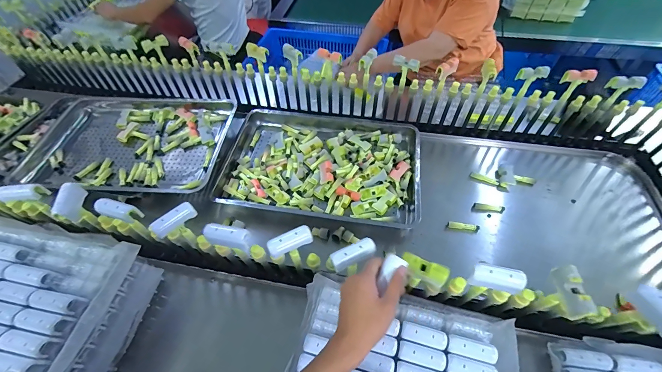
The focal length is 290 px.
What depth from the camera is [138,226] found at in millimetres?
612

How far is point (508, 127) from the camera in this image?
0.942m

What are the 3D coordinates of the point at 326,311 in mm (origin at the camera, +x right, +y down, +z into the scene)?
(-9, 238, 550)

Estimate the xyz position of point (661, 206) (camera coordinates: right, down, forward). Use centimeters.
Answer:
(90.3, 5.6, 79.6)

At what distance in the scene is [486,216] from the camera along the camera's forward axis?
2.636 feet

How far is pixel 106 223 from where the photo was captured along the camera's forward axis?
0.631 metres

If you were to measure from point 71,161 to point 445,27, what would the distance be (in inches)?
51.09

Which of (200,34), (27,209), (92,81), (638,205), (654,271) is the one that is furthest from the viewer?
(200,34)

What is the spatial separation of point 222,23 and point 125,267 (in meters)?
1.272

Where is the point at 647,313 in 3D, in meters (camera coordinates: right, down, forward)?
(0.477, 0.192, 0.439)

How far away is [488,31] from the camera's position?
1124mm

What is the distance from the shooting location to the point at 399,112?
97.4 cm

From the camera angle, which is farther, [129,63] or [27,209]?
[129,63]

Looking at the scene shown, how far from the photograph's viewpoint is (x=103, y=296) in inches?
20.65

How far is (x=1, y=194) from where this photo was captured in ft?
1.906

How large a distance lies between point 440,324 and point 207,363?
52.8cm

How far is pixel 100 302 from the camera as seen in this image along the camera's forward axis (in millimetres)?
520

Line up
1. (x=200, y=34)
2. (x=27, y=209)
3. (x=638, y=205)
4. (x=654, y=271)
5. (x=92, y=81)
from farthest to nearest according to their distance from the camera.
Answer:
1. (x=200, y=34)
2. (x=92, y=81)
3. (x=638, y=205)
4. (x=654, y=271)
5. (x=27, y=209)

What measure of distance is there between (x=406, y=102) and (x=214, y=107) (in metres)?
0.657

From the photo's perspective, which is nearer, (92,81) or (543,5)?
(92,81)

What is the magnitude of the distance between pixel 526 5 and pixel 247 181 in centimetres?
170.9

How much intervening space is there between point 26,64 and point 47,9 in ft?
1.318
